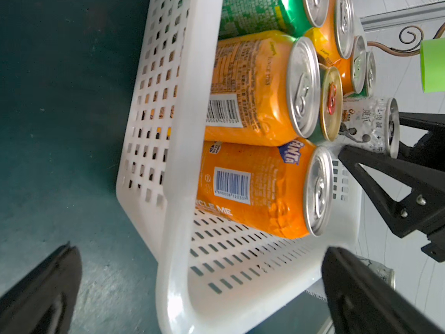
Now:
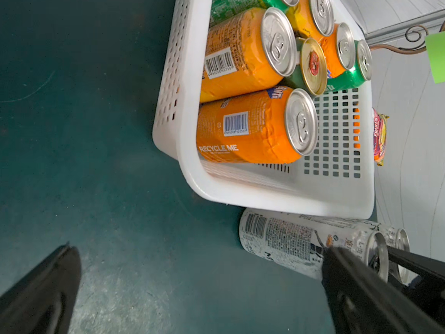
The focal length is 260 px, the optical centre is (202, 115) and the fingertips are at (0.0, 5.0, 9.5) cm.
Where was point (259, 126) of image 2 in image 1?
[266, 200]
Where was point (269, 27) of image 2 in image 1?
[295, 68]
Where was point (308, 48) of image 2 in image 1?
[328, 79]
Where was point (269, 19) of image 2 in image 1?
[295, 56]
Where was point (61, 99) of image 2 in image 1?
out of view
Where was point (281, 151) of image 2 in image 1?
[291, 232]
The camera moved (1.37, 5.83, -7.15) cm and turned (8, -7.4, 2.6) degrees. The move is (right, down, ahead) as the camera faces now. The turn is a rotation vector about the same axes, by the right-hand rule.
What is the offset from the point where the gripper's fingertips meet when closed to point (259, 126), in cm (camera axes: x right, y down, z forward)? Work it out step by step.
Match in image 1: (266, 200)
Lens distortion: small
Corrected for the turn = (266, 200) rotated by (-8, 7.4, -2.6) degrees = (313, 243)
Parallax in y = 243 - 126 = 117 px
Pixels from centre = 243 - 115 = 128 px
Depth = (focal length * move down - pixels from centre * move ahead) / parallax = (260 * 5.83 - 128 * (-7.15)) / 117 = (1515.8 - (-915.2)) / 117 = 2431 / 117 = 20.8 cm
Right of the camera = (x - centre x) * depth / focal length = (259 - 202) * 20.8 / 260 = 4.6 cm
Down from the camera = (y - centre y) * depth / focal length = (126 - 115) * 20.8 / 260 = 0.9 cm
Offset = (right, down, depth) - fingertips = (4.6, 0.9, 20.8) - (0.0, 5.0, 9.5) = (4.6, -4.1, 11.3) cm
Between the fingers? no
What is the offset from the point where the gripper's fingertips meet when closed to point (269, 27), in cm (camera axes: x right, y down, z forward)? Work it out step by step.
Match in image 1: (295, 68)
Lens distortion: small
Corrected for the turn = (295, 68) rotated by (-8, 7.4, -2.6) degrees = (331, 98)
Parallax in y = 98 - 27 = 71 px
Pixels from centre = 98 - 115 = -17 px
Depth = (focal length * move down - pixels from centre * move ahead) / parallax = (260 * 5.83 - (-17) * (-7.15)) / 71 = (1515.8 - 121.55) / 71 = 1394.25 / 71 = 19.6 cm
Right of the camera ~ 5.1 cm
Down from the camera ~ -6.3 cm
Offset = (right, down, depth) - fingertips = (5.1, -6.3, 19.6) - (0.0, 5.0, 9.5) = (5.1, -11.3, 10.1) cm
Between the fingers? no
